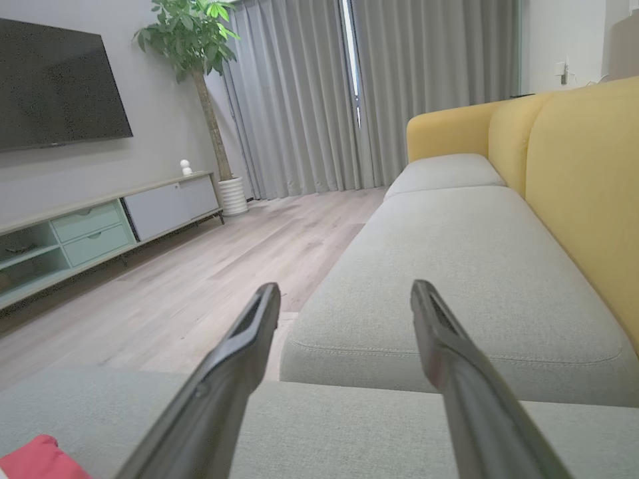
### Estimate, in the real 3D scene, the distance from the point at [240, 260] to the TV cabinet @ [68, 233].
approx. 96 centimetres

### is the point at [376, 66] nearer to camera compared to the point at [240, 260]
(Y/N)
N

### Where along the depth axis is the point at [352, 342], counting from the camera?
approx. 52 centimetres

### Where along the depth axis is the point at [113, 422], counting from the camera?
approx. 40 centimetres

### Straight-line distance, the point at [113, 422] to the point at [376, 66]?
approx. 353 centimetres

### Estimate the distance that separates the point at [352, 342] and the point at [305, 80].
approx. 353 centimetres

